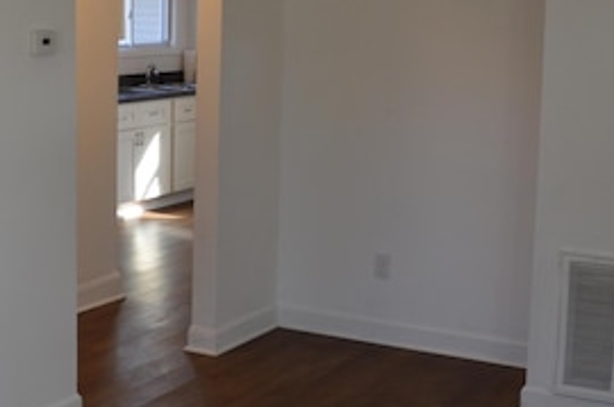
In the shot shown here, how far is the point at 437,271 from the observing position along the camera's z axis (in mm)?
5349

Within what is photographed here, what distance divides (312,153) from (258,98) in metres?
0.41

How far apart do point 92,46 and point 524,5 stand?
2.26m

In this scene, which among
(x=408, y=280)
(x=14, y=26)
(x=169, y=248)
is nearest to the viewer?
(x=14, y=26)

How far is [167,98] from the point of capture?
8.50 meters

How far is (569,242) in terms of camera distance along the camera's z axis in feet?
14.9

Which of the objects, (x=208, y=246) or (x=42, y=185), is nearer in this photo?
(x=42, y=185)

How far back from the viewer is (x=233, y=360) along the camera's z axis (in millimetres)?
5209

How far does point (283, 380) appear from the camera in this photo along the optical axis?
4960 millimetres

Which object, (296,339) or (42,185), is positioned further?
(296,339)

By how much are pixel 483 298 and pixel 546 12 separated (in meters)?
1.45

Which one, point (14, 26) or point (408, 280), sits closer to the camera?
point (14, 26)

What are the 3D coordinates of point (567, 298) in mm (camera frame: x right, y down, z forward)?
(1031, 377, 4577)

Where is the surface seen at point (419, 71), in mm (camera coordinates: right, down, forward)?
(520, -615, 5238)

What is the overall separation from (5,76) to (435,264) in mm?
2376

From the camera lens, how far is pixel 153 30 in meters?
9.52

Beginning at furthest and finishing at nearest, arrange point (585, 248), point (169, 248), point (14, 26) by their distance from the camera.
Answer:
point (169, 248) > point (585, 248) > point (14, 26)

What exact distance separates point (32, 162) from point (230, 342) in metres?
1.73

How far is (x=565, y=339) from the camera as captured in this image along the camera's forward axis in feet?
15.1

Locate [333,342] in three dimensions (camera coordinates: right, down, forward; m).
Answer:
(0.12, 0.68, 5.55)

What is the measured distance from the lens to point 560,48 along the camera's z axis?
4.44m

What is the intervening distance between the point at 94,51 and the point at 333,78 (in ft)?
4.36

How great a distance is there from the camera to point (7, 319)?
13.0 ft
